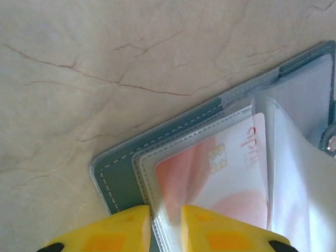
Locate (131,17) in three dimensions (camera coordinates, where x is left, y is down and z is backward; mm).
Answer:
(11, -33, -73)

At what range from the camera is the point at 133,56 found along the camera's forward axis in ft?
0.250

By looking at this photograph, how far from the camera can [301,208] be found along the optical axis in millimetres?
120

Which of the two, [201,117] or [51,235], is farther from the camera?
[201,117]

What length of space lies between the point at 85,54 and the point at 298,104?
0.119 m

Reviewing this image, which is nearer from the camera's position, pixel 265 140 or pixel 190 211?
pixel 190 211

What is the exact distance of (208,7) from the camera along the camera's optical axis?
8.9cm

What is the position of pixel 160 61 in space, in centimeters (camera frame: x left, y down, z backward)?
(0.3, -2.2, -8.3)

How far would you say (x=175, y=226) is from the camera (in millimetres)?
99

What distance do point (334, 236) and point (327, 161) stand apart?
0.033m

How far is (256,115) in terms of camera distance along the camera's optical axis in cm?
11.3

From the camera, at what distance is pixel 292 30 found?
0.405ft

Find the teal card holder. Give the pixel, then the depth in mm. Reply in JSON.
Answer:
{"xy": [118, 184], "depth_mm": 83}

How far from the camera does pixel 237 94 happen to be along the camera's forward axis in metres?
0.108

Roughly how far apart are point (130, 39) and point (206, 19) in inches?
1.29

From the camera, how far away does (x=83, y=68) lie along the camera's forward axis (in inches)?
2.69

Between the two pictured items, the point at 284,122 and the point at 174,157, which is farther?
the point at 284,122

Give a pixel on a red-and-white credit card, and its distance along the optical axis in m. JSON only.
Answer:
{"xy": [215, 175], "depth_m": 0.106}

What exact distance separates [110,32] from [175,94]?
32 millimetres
